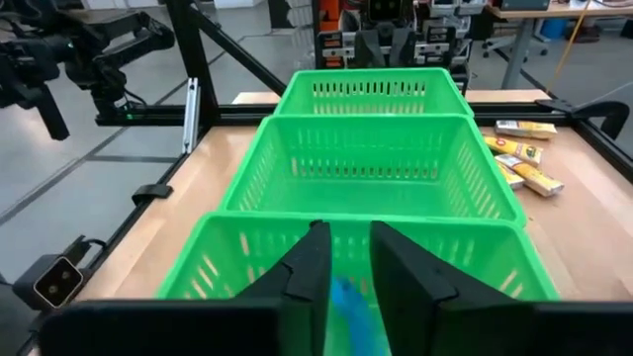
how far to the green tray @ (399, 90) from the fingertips 255 mm
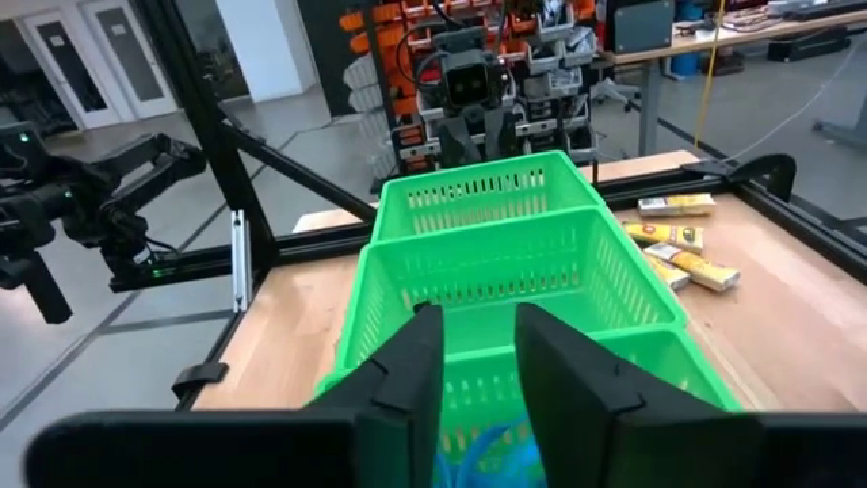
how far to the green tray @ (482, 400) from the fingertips 101 mm
